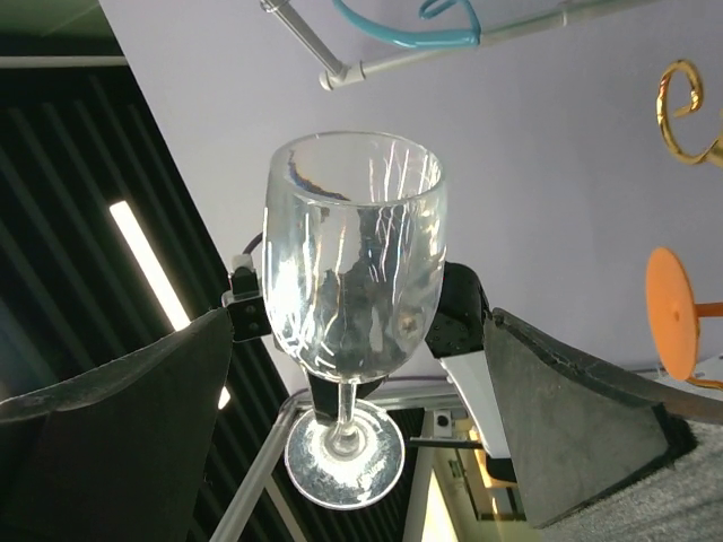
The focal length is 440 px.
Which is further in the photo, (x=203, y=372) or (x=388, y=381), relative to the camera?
(x=388, y=381)

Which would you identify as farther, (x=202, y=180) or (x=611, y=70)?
(x=202, y=180)

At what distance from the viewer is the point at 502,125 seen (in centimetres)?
63.9

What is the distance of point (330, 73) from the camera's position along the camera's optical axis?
59.1 centimetres

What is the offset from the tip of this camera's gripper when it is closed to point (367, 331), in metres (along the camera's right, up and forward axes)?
(0.004, -0.003, 0.000)

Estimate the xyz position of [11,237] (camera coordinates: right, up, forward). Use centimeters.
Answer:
(-125.6, 12.5, 156.8)

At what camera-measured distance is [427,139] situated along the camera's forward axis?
0.67m

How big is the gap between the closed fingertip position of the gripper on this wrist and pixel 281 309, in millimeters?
26

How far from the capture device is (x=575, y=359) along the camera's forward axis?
0.10m

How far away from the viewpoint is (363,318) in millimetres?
146

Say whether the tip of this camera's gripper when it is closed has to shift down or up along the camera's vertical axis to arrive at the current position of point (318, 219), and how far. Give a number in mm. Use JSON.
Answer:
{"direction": "up", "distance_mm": 32}

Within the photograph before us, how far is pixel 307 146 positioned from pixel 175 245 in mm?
2327

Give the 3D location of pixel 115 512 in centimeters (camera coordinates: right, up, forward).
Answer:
(-4.5, -4.4, 8.0)

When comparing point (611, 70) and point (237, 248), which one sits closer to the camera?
point (611, 70)

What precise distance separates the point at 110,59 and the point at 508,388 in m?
2.30

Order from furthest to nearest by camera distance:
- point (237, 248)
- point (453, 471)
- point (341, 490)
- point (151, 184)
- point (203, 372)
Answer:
point (453, 471) > point (151, 184) > point (237, 248) > point (341, 490) > point (203, 372)

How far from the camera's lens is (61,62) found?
5.556ft

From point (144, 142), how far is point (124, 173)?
22.4 centimetres

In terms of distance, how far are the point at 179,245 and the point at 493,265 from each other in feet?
6.40

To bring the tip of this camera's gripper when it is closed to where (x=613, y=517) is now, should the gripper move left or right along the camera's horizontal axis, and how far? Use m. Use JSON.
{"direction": "right", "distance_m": 0.046}

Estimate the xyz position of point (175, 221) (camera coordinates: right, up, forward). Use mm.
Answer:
(-972, 265, 2303)

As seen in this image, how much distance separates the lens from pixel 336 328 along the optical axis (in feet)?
0.49

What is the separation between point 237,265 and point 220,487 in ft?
7.62

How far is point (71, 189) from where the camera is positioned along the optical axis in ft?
5.90

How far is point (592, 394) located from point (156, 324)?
2272mm

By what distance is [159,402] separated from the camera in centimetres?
9.7

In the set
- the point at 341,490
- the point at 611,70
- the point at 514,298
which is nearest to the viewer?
the point at 341,490
